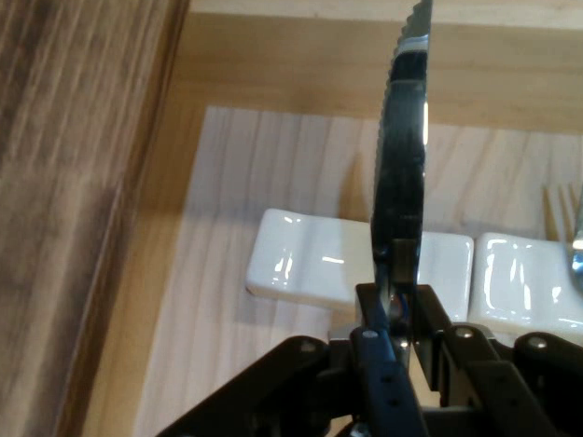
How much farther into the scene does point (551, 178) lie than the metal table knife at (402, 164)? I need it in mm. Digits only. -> 138
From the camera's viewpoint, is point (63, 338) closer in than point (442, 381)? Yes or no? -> no
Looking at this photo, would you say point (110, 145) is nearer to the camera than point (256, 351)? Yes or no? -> yes
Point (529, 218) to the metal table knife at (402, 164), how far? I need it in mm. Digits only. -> 163
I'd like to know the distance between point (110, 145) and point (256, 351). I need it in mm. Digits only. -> 139
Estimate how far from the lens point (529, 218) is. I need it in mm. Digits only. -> 292
